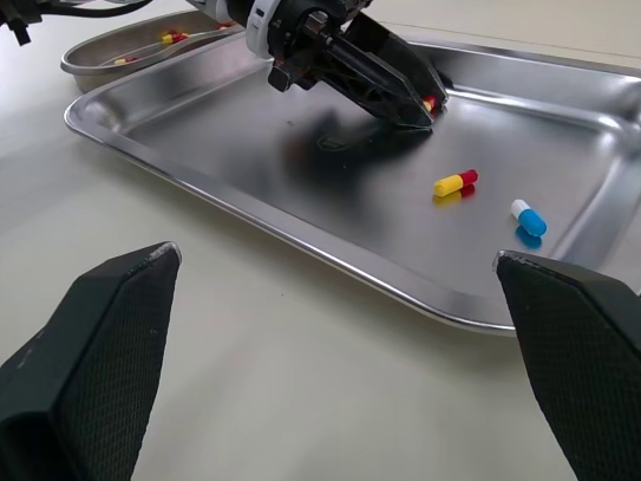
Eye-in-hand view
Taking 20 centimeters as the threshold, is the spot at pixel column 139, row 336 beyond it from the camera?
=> no
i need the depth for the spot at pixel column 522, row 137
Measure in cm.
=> 25.0 centimeters
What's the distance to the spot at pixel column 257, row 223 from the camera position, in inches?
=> 6.8 inches
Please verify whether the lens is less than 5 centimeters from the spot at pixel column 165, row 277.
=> no
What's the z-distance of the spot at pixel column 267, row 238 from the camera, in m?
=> 0.203 meters
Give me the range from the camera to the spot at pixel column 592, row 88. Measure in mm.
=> 250 millimeters
